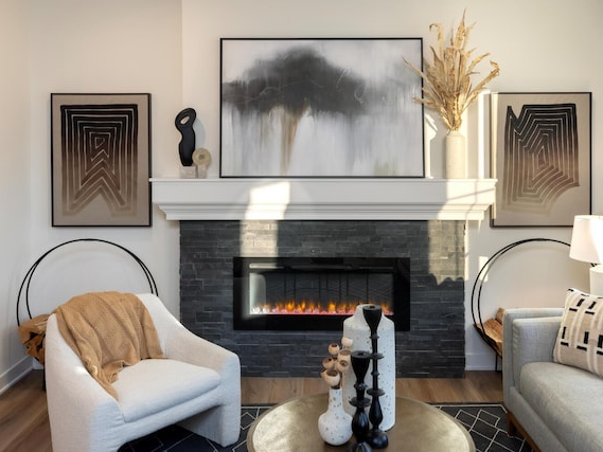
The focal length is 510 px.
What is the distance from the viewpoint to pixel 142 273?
3.77 meters

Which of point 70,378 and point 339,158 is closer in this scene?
point 70,378

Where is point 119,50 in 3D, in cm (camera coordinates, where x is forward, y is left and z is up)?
(372, 134, 129)

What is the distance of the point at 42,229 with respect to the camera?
3.75 meters

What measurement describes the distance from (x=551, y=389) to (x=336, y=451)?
1069 mm

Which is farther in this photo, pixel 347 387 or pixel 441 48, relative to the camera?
pixel 441 48

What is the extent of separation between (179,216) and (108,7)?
1654 mm

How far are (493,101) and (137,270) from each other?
285cm

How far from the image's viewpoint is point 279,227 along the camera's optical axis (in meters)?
3.55

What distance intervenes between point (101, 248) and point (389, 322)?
2.58 metres

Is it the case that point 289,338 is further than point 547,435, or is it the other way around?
point 289,338

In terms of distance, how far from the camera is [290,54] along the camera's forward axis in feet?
11.6

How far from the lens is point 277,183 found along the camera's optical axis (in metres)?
3.44

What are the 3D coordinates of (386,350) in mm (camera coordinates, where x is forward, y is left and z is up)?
(1940, -323, -476)

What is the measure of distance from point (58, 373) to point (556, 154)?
3.37 meters

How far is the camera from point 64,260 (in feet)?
12.4

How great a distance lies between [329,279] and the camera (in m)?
3.62

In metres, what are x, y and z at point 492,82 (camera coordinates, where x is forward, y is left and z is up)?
(3.60, -1.34, 1.02)

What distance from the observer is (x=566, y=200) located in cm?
360

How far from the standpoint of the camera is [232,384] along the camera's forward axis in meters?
2.53

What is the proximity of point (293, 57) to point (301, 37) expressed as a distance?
0.52ft
